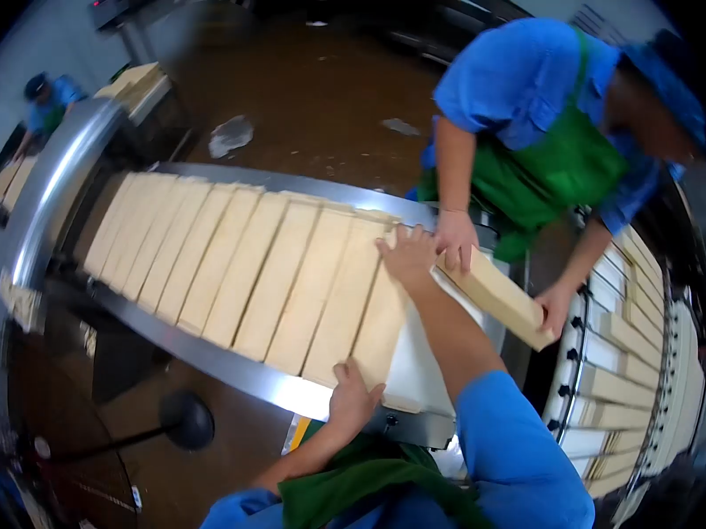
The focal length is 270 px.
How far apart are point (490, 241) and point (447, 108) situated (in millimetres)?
341

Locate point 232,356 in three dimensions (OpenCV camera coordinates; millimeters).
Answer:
(-256, 196, 511)

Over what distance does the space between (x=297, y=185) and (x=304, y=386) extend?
47.6cm

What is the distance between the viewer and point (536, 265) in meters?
1.913

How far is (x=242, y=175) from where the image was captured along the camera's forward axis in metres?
0.681

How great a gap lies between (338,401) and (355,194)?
46.1 centimetres

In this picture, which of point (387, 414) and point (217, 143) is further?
point (217, 143)

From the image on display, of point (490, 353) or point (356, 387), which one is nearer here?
point (490, 353)

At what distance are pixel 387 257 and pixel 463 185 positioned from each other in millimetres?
227

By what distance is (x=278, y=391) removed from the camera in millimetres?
496

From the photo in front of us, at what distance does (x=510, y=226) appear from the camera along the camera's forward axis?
2.331 ft

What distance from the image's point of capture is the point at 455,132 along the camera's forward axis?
0.462m

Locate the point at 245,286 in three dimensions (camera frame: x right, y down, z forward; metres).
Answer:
(-0.232, 0.046, 0.552)

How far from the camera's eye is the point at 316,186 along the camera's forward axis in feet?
2.159

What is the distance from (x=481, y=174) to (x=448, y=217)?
0.446 feet

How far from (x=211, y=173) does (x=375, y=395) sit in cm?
72.5

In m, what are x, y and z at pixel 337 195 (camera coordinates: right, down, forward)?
(-0.037, -0.164, 0.633)

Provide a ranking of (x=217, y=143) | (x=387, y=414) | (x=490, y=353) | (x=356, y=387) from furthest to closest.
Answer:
(x=217, y=143)
(x=387, y=414)
(x=356, y=387)
(x=490, y=353)

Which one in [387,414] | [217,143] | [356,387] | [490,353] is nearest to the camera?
[490,353]

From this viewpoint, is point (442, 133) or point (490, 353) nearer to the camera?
point (490, 353)

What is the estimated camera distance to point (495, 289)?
518mm

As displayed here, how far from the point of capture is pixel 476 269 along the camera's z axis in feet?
1.727

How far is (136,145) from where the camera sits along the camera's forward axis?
1.112 metres
